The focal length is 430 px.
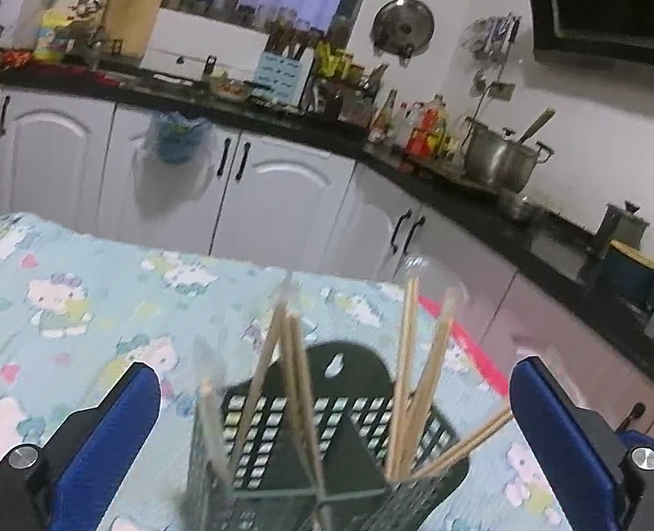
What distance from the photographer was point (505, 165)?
3.807 ft

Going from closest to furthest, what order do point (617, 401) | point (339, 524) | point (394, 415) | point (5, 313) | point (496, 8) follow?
point (339, 524) < point (394, 415) < point (5, 313) < point (617, 401) < point (496, 8)

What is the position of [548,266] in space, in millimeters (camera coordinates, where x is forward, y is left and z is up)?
(675, -381, -5)

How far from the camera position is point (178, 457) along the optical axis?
1.055ft

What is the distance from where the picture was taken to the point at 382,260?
48.02 inches

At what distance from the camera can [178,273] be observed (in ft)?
1.962

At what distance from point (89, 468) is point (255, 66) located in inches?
73.59

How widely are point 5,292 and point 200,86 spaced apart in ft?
4.606

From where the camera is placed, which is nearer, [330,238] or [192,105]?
[192,105]

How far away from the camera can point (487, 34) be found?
5.440 ft

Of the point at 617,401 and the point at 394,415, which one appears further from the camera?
the point at 617,401

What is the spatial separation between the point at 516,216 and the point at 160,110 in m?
1.039

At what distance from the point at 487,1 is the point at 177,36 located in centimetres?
144.4

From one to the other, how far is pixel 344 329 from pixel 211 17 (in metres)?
1.604

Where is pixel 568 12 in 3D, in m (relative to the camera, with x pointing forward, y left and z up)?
(1.090, -0.809, 0.838)

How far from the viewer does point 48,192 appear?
1166 mm

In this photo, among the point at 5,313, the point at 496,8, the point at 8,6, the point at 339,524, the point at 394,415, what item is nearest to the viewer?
the point at 339,524

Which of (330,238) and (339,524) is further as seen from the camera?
(330,238)

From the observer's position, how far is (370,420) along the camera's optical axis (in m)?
0.310

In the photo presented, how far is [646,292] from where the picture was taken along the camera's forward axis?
0.617m

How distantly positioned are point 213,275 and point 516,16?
1724 mm

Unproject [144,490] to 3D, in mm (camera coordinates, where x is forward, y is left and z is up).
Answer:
(278, 140, -174)

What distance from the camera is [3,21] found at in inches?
40.84
